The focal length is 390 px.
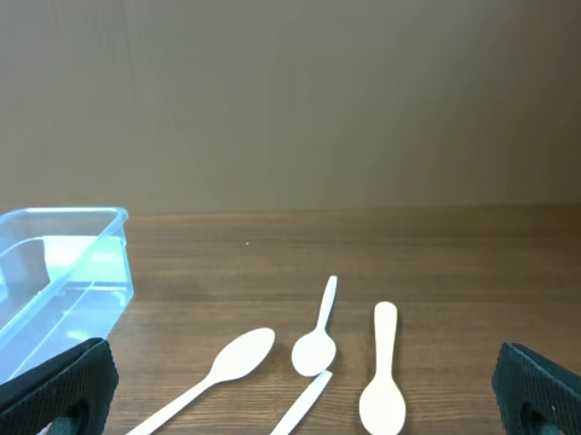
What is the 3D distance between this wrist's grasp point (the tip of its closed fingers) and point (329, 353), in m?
0.268

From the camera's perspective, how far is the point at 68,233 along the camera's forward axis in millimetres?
417

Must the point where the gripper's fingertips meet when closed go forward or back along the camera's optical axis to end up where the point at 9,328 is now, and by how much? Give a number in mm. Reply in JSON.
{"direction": "forward", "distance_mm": 156}

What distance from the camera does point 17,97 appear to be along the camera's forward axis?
0.557 metres

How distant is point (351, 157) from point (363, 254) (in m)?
0.166

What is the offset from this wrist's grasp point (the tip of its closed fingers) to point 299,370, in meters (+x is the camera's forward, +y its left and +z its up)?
(0.237, -0.005, -0.095)

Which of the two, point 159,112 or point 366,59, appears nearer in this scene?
point 366,59

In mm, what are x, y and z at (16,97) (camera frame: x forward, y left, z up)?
(557, 382, 168)

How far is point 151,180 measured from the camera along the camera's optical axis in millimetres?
613

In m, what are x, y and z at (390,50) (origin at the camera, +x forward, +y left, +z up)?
(0.525, -0.136, 0.227)

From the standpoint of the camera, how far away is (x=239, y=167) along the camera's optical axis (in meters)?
0.603

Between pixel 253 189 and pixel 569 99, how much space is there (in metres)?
0.485

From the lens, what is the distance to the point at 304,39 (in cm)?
52.0

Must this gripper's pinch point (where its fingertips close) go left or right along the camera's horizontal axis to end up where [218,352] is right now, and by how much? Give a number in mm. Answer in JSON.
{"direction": "left", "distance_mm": 68}

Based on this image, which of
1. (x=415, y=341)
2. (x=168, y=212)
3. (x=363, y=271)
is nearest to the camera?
(x=415, y=341)

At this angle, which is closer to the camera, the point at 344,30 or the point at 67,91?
the point at 344,30

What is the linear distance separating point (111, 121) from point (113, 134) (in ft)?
0.064

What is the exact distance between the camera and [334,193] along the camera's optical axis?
0.622 meters

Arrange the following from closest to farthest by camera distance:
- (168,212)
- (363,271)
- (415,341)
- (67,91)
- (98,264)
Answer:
(415,341) → (98,264) → (363,271) → (67,91) → (168,212)

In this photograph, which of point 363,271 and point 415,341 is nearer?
point 415,341

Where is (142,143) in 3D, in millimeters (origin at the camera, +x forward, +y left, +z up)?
(586, 218, 110)

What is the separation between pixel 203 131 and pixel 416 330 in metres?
0.398

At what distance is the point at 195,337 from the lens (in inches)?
14.74

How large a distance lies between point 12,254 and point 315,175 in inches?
15.50

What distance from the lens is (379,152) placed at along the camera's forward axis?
0.591 metres

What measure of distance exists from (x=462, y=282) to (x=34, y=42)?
2.036ft

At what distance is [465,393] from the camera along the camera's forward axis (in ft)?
0.999
